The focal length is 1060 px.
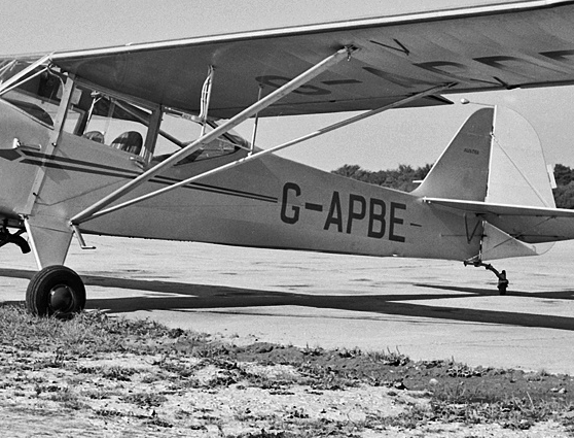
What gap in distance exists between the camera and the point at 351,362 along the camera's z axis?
666 centimetres

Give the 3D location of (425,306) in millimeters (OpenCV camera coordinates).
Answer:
(1443, 911, 11235)

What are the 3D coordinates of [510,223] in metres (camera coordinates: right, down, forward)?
(2.74, 0.05, 13.17)

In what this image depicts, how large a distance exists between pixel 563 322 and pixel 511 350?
2.39 metres

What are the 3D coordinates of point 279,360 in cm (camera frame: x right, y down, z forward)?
(-5, 88, 668)

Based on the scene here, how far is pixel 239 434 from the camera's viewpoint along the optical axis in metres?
4.40

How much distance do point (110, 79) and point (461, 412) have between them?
607 cm

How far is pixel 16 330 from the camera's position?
25.4 ft

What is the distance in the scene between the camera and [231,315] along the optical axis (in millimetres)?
9718

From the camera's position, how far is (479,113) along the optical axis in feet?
45.2

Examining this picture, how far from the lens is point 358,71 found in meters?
9.98

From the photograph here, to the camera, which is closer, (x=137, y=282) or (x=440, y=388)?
(x=440, y=388)

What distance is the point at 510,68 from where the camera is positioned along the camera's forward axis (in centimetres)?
893

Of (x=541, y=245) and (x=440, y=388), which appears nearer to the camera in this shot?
(x=440, y=388)

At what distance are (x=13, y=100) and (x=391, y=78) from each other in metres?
3.49

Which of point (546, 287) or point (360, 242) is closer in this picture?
point (360, 242)

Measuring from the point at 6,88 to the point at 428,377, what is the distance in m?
5.17

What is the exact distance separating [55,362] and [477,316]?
4.99m

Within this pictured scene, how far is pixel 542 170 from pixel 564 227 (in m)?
1.00

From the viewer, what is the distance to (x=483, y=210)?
42.8 feet

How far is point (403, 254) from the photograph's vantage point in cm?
1257

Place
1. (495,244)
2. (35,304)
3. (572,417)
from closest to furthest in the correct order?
(572,417)
(35,304)
(495,244)

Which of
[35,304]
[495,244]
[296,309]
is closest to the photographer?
[35,304]
